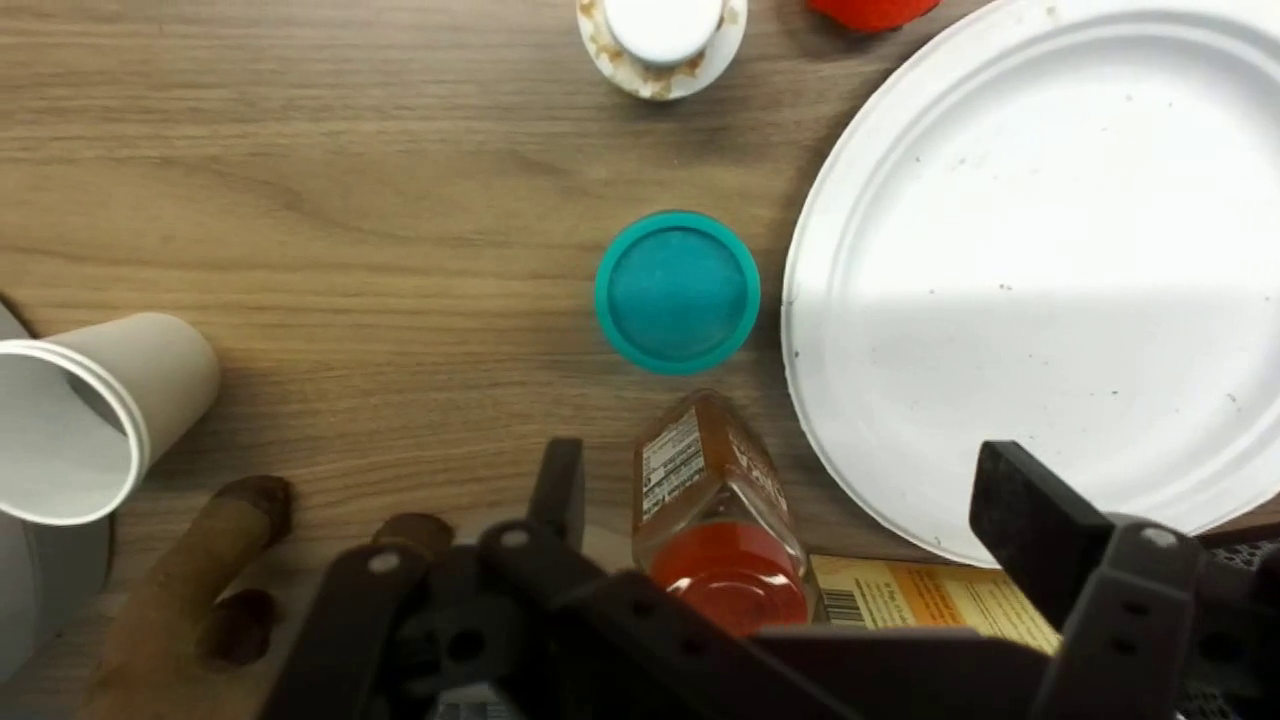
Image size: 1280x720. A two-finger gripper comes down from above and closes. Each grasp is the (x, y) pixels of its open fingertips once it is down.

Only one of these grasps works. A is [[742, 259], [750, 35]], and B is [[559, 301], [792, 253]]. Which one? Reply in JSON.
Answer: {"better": "B", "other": "finger_hits_object"}

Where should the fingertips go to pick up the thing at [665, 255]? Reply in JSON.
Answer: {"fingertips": [[569, 287], [778, 257]]}

